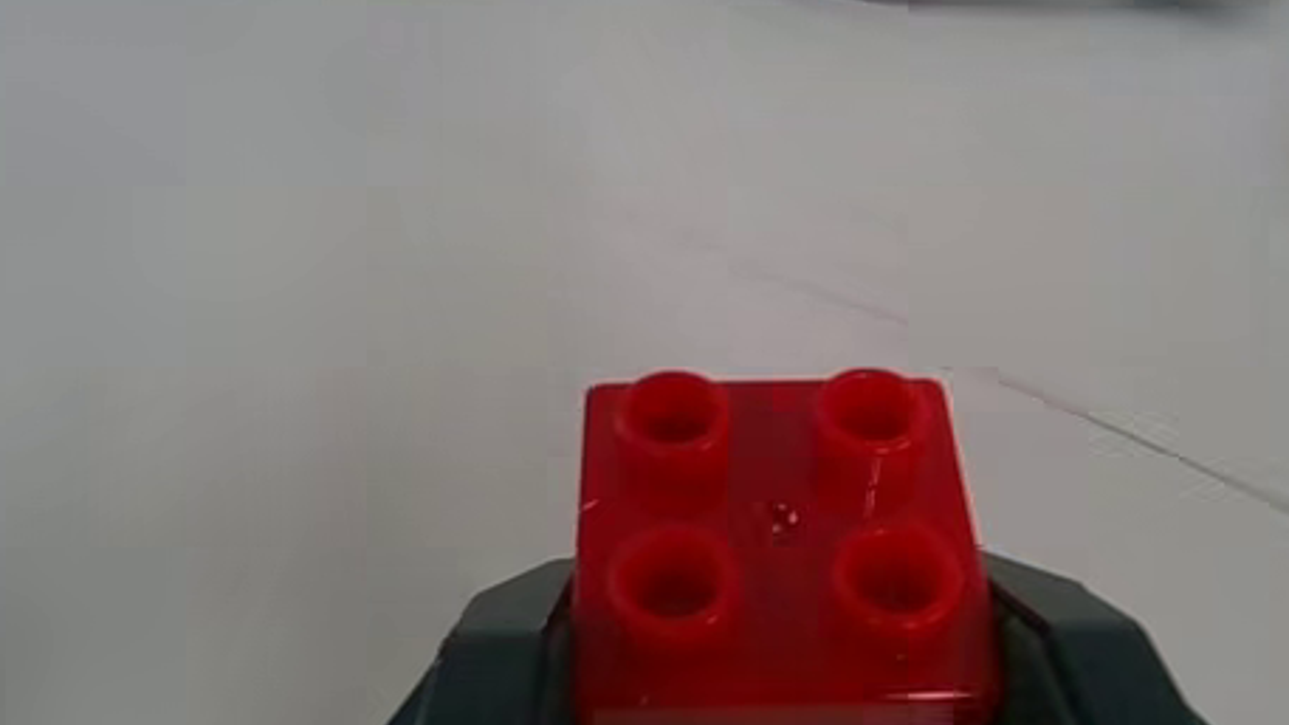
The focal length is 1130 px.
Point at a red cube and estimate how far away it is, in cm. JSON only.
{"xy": [782, 622], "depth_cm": 8.2}
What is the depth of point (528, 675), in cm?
7.1
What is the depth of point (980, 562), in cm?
8.4
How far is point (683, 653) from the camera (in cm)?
7.9
